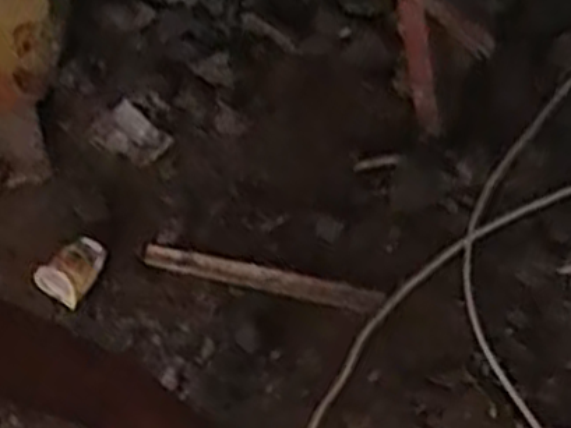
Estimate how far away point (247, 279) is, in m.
1.518
